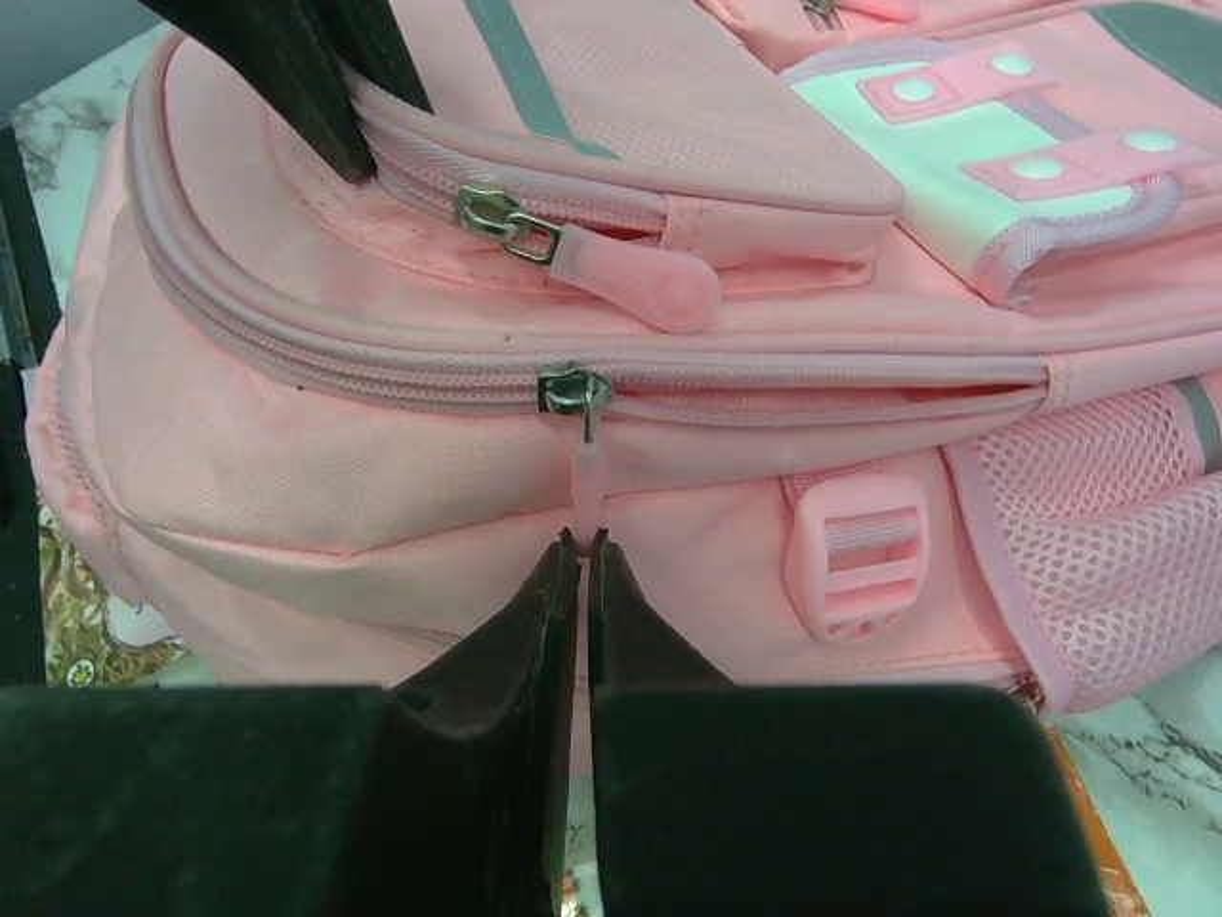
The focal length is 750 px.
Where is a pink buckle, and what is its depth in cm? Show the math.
Pixel: (860, 549)
Endpoints: (856, 476), (856, 640)
Span in pixels = 640 - 476 = 164 px
True span ~ 3.9 cm
Distance = focal length * true span / span in pixels = 750 * 3.9 / 164 = 17.8 cm
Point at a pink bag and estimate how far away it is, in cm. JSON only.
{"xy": [854, 329], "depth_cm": 15.2}
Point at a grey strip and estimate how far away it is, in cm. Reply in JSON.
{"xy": [506, 39], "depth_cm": 16.8}
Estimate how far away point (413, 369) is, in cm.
13.0
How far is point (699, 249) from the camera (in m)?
0.147
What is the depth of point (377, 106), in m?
0.125
